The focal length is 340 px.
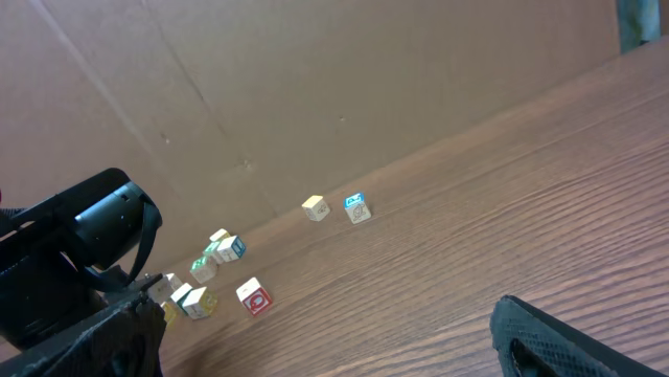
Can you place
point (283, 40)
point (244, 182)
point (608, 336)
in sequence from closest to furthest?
1. point (608, 336)
2. point (283, 40)
3. point (244, 182)

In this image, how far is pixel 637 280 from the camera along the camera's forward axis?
0.814 feet

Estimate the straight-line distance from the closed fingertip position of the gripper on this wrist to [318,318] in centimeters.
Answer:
29.8

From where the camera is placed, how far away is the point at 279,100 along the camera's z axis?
0.578 meters

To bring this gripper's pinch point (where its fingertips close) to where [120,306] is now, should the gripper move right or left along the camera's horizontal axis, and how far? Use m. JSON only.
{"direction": "left", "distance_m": 0.050}

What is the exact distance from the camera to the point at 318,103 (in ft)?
1.914

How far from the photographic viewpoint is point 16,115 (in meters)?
0.574

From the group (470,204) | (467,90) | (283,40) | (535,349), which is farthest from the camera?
(467,90)

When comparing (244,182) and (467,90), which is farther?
(244,182)

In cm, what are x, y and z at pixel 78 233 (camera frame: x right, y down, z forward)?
(-19.0, 3.4, 25.2)

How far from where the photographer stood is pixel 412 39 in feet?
1.793

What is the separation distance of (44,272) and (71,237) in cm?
2.8

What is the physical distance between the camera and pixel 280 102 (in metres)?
0.580

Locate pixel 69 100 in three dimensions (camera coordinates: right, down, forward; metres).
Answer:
(-0.441, -0.146, 0.565)

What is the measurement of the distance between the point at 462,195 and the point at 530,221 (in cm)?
10.2

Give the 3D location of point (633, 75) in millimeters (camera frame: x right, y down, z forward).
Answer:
(441, -162, 491)

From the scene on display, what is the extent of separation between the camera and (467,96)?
0.589m

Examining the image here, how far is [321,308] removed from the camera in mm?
381

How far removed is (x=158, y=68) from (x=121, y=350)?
57.4cm

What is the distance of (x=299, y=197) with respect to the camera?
2.148ft

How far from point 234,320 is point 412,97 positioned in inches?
17.57

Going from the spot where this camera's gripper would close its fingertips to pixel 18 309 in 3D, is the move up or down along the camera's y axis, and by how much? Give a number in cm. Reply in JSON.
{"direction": "down", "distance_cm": 4.7}

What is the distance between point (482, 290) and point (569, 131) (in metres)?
0.286

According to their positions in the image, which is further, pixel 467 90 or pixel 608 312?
pixel 467 90

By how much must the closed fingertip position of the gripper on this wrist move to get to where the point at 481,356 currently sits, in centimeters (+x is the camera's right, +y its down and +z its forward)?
(11.3, 9.3, 16.0)

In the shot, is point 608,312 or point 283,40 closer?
point 608,312

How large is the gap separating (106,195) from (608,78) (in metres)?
0.682
